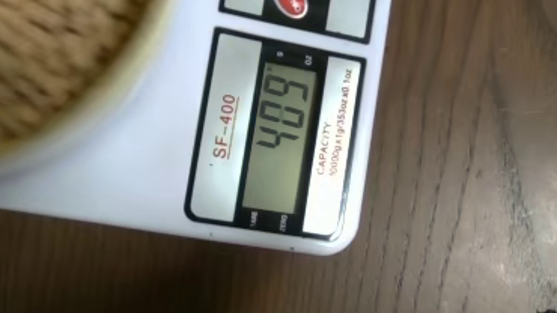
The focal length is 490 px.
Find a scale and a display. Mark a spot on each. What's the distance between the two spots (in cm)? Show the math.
Scale: at (225, 160), depth ≈ 17.0 cm
Display: at (285, 98), depth ≈ 17.5 cm
Offset in the image plane ≈ 3.0 cm
Depth offset = 17.5 − 17.0 = 0.5 cm
Total distance = √(offset in the image plane² + depth offset²) = √(3.0² + 0.5²) = 3.0 cm
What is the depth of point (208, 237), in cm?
16.7
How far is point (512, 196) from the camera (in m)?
0.20
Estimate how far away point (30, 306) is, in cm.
18.3
